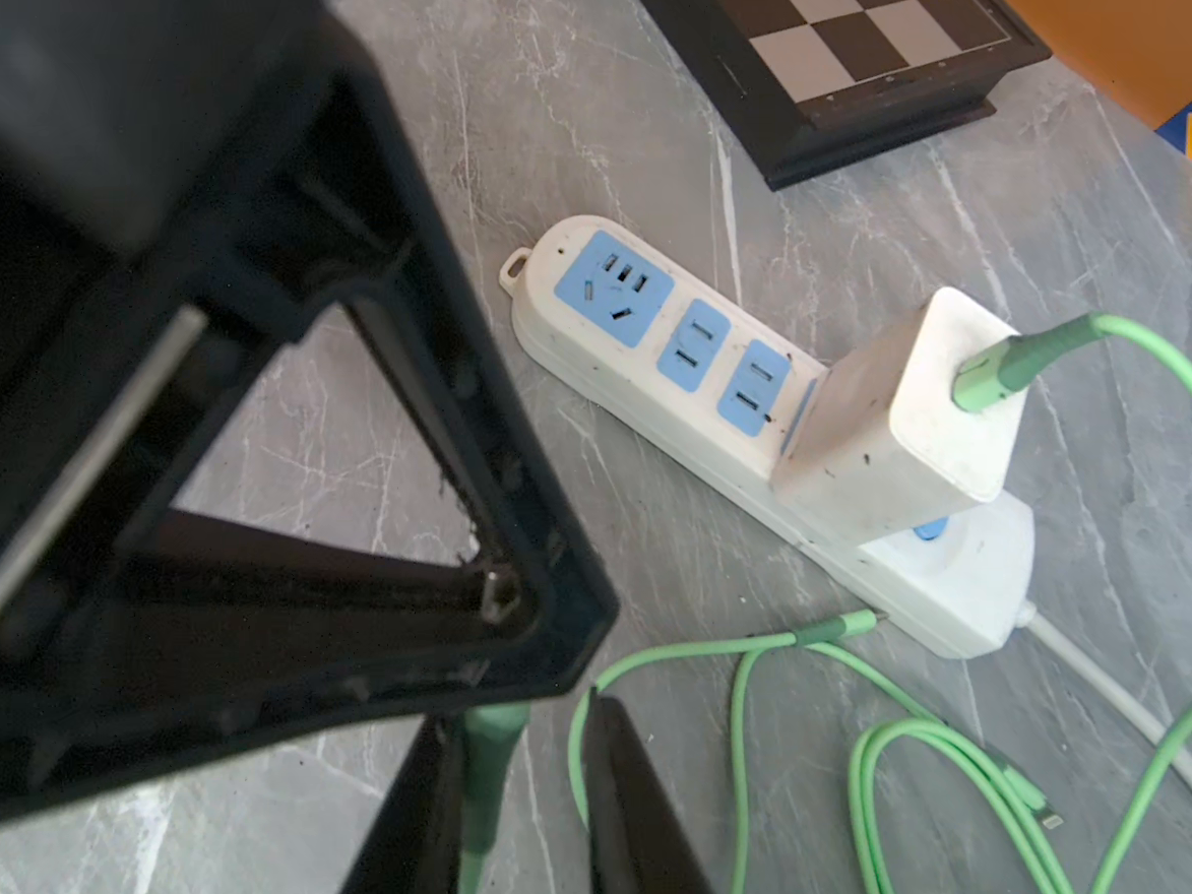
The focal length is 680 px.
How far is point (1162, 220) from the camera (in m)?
0.354
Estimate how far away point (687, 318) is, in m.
0.239
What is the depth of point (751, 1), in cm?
30.9
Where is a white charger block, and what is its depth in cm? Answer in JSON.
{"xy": [889, 460], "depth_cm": 17.3}
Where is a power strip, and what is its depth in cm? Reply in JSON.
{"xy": [619, 321], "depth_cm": 23.3}
